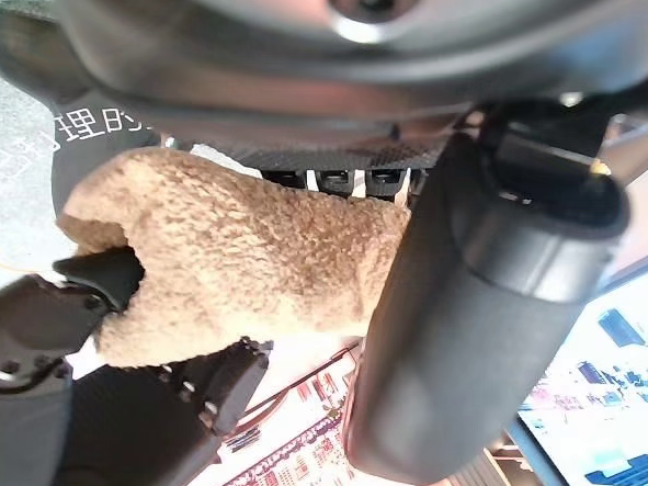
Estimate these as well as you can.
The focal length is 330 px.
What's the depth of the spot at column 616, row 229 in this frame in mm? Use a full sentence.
The spot at column 616, row 229 has a depth from the camera of 48mm.

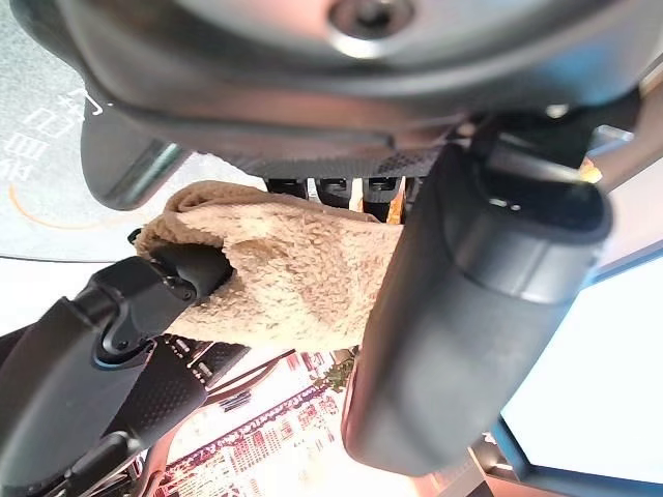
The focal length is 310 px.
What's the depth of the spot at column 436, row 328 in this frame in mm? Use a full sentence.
The spot at column 436, row 328 has a depth from the camera of 64mm.

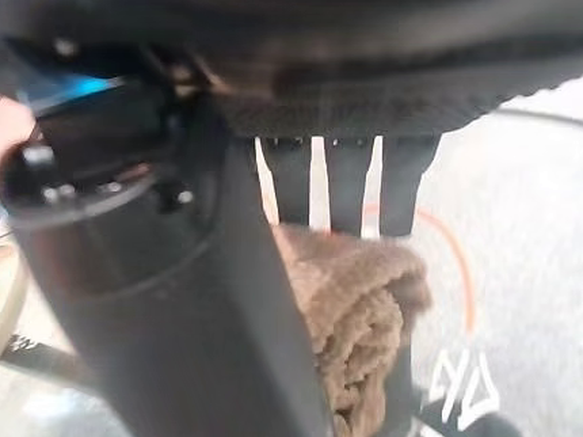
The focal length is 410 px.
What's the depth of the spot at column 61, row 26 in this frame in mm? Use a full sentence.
The spot at column 61, row 26 has a depth from the camera of 50mm.

